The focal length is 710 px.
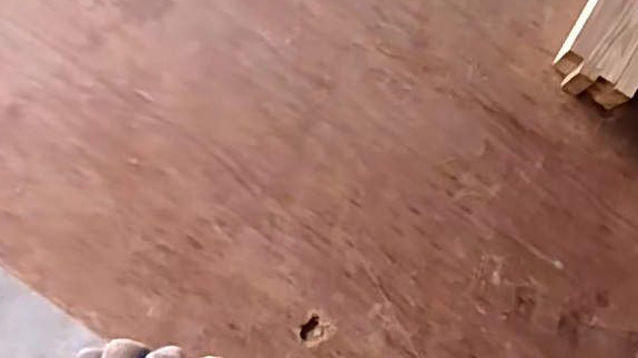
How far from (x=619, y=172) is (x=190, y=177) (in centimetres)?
34.7

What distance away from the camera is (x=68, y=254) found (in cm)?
55.2

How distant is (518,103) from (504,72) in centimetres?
2.8

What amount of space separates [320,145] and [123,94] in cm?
15.3

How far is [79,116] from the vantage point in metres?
0.568

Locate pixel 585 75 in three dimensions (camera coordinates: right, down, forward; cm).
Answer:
(20.8, -8.1, 53.3)

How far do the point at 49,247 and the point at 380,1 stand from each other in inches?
12.48

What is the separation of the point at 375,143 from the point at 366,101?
35 millimetres

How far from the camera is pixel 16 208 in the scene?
556 millimetres

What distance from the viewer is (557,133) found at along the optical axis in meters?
0.570

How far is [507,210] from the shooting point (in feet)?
1.835

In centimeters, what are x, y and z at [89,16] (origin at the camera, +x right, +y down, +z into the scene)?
(-17.2, -12.4, 58.1)

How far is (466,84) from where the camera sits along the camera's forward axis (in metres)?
0.574

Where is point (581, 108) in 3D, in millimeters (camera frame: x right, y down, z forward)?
(222, -60, 575)

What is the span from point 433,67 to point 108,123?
0.256 metres

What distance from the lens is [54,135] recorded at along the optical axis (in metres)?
0.565

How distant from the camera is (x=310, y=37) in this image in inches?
22.90

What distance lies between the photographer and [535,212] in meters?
0.560
